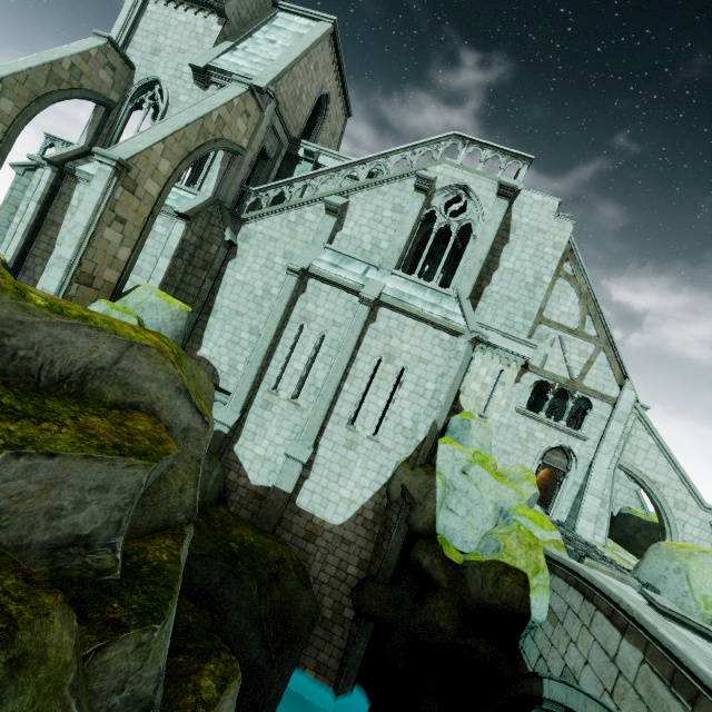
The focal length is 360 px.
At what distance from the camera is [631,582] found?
440 inches

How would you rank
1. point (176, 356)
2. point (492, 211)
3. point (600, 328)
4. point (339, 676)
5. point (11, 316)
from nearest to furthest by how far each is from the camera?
point (11, 316), point (176, 356), point (339, 676), point (492, 211), point (600, 328)

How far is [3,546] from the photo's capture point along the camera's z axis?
3.89 meters

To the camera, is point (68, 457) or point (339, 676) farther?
point (339, 676)

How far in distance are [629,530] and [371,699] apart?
15.7 meters

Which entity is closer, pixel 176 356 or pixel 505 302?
pixel 176 356

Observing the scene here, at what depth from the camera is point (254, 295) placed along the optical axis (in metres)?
15.8

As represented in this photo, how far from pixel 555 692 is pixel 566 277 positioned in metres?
15.8

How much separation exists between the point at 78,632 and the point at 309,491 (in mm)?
9995

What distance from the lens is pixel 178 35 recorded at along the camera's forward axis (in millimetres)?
16609

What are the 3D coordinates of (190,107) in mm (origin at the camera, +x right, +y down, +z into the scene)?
(-6040, -9091, 13016)

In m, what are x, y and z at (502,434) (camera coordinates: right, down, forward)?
(7.01, 3.76, 17.06)

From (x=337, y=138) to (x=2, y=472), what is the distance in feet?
86.1

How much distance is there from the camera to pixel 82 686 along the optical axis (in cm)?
341

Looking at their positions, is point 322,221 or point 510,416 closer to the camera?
point 322,221

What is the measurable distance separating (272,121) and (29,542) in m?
18.1

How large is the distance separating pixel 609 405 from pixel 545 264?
23.8 feet

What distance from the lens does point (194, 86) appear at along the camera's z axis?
1617 centimetres

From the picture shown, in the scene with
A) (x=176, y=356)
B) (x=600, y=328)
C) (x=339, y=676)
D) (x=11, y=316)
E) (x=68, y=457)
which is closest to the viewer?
(x=68, y=457)

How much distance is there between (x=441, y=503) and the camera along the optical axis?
1261cm

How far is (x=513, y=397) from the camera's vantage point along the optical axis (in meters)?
17.2

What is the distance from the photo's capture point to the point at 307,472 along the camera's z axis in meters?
13.7

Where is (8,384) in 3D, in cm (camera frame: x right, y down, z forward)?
(-476, 39, 488)
